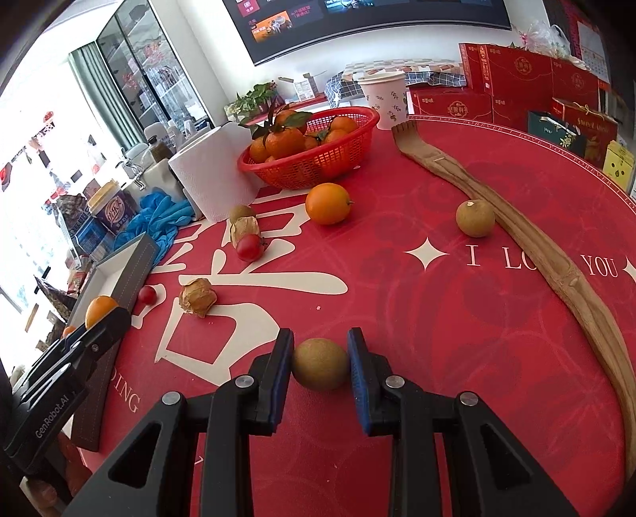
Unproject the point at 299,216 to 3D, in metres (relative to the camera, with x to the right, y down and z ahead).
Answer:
(-0.019, -0.052, 0.225)

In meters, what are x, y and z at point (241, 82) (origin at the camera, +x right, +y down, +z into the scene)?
(-0.653, -1.568, 1.506)

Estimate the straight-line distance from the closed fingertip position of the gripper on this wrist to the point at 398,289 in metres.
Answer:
0.05

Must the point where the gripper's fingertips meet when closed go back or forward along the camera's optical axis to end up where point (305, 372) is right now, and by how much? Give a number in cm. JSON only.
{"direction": "back", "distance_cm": 3.1}

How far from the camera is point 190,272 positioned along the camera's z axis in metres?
0.23

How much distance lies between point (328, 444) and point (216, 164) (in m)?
0.27

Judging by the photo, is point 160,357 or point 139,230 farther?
point 139,230

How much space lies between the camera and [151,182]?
1.004ft

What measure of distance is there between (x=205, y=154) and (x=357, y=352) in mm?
243

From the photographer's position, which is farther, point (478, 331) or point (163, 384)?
point (163, 384)

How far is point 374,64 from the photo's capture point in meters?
1.14

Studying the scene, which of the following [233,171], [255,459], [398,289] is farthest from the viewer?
[233,171]

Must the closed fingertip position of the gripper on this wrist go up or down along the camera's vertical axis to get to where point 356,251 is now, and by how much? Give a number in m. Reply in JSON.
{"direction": "up", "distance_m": 0.051}

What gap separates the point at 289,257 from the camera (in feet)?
0.63

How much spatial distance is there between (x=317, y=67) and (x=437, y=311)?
6.341 feet

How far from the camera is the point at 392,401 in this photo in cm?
7.0

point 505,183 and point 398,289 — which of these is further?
point 505,183

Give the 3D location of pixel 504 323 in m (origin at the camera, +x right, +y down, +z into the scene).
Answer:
(0.099, 0.028, 0.102)

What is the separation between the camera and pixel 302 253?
190 millimetres

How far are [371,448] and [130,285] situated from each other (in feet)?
0.98

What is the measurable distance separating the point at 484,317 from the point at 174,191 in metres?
0.40

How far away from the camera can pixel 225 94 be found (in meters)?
1.62

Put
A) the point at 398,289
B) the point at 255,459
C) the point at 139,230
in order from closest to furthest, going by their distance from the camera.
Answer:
1. the point at 255,459
2. the point at 398,289
3. the point at 139,230

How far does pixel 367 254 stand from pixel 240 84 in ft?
7.13

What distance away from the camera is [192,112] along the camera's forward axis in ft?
5.20

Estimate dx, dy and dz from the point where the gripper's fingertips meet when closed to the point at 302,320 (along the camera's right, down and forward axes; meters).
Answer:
(-0.012, -0.006, 0.021)

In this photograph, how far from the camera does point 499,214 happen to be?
0.452 feet
